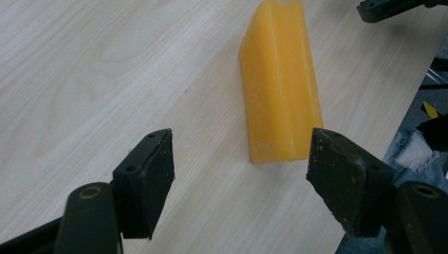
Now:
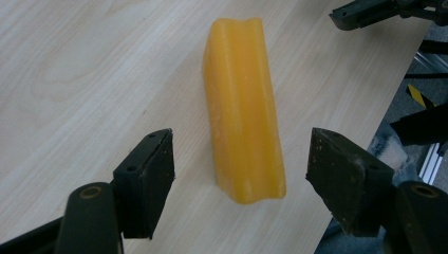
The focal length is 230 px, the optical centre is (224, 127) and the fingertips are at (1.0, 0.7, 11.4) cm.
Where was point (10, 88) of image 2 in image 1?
[72, 64]
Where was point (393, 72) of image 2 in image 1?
[416, 68]
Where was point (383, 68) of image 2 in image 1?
[405, 64]
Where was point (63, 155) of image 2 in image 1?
[113, 125]
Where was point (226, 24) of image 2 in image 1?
[272, 4]
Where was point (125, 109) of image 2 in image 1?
[169, 87]
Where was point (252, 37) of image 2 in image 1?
[294, 16]
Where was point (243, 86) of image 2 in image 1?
[286, 57]
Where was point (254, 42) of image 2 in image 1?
[296, 21]
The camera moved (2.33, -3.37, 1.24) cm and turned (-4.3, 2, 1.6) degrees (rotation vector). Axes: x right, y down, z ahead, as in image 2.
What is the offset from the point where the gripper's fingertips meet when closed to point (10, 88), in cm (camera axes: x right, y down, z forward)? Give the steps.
Same point in image 1: (72, 64)
Lens distortion: small
Without the rotation = (72, 64) rotated by (4.3, -2, -1.6) degrees = (54, 48)
Shift in x = 54 - 10 = 44 px
Pixels from centre = 54 - 224 = -170 px
Depth = (focal length × move right - pixels from centre × move ahead) / shift = (230 × 2.33 - (-170) × 1.24) / 44 = (535.9 - (-210.8)) / 44 = 746.7 / 44 = 17.0 cm
Right of the camera ≈ -16.0 cm
Down from the camera ≈ -2.9 cm
From the fingertips = (right, down, depth) - fingertips = (-16.0, -2.9, 17.0) - (1.0, 0.7, 11.4) = (-17.0, -3.6, 5.6) cm
Between the fingers? no
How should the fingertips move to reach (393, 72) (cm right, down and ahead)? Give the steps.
Same point in image 1: (416, 68)
Lens distortion: small
Without the rotation = (416, 68) rotated by (4.3, -2, -1.6) degrees = (405, 46)
Shift in y = 46 - 72 = -26 px
Pixels from centre = 46 - 127 = -81 px
Depth = (focal length × move down - pixels from centre × move ahead) / shift = (230 × (-3.37) - (-81) × 1.24) / (-26) = (-775.1 - (-100.44)) / (-26) = -674.66 / (-26) = 25.9 cm
Right of the camera ≈ 19.3 cm
Down from the camera ≈ -6.3 cm
From the fingertips = (right, down, depth) - fingertips = (19.3, -6.3, 25.9) - (1.0, 0.7, 11.4) = (18.3, -7.0, 14.5) cm
Between the fingers? no
